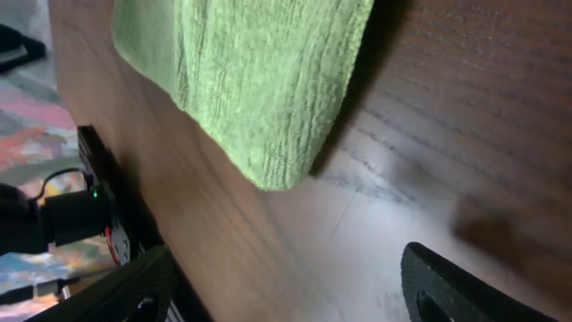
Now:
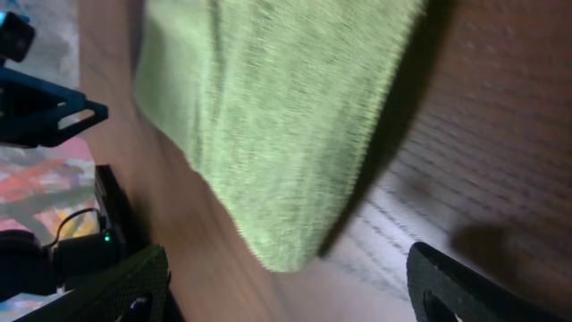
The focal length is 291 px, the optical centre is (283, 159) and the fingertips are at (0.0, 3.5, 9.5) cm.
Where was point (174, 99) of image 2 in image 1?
[157, 37]
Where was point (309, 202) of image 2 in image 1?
[303, 107]
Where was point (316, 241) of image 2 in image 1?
[310, 153]
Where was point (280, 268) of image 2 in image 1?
[273, 186]
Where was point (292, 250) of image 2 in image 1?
[285, 163]
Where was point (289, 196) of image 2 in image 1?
[280, 105]
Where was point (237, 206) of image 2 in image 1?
[227, 136]
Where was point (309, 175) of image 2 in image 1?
[301, 80]
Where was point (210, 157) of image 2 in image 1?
[197, 93]
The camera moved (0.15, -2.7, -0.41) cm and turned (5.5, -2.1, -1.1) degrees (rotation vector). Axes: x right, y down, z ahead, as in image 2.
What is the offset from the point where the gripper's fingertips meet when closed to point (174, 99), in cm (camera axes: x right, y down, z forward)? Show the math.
In image 1: (157, 37)
Lens distortion: small
Without the rotation = (157, 37) rotated by (-5.5, 2.1, 1.1) degrees = (176, 68)
Disparity in y = 68 - 99 = -31 px
Pixels from centre = 68 - 159 = -91 px
Depth = (focal length * move down - pixels from centre * move ahead) / disparity = (291 * (-2.7) - (-91) * (-0.41)) / (-31) = (-785.7 - 37.31) / (-31) = -823.01 / (-31) = 26.5 cm
Right of the camera = (x - centre x) * depth / focal length = (174 - 283) * 26.5 / 291 = -9.9 cm
Down from the camera = (y - centre y) * depth / focal length = (99 - 159) * 26.5 / 291 = -5.5 cm
Offset = (right, down, depth) - fingertips = (-9.9, -5.5, 26.5) - (0.0, 3.5, 9.5) = (-9.9, -9.0, 17.0) cm
Between the fingers? no
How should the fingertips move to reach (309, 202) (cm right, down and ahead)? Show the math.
In image 1: (303, 107)
Lens distortion: small
Without the rotation = (303, 107) rotated by (-5.5, 2.1, 1.1) degrees = (314, 136)
Disparity in y = 136 - 202 = -66 px
Pixels from centre = 136 - 159 = -23 px
Depth = (focal length * move down - pixels from centre * move ahead) / disparity = (291 * (-2.7) - (-23) * (-0.41)) / (-66) = (-785.7 - 9.43) / (-66) = -795.13 / (-66) = 12.0 cm
Right of the camera = (x - centre x) * depth / focal length = (309 - 283) * 12.0 / 291 = 1.1 cm
Down from the camera = (y - centre y) * depth / focal length = (202 - 159) * 12.0 / 291 = 1.8 cm
Offset = (right, down, depth) - fingertips = (1.1, 1.8, 12.0) - (0.0, 3.5, 9.5) = (1.1, -1.7, 2.5) cm
Between the fingers? no
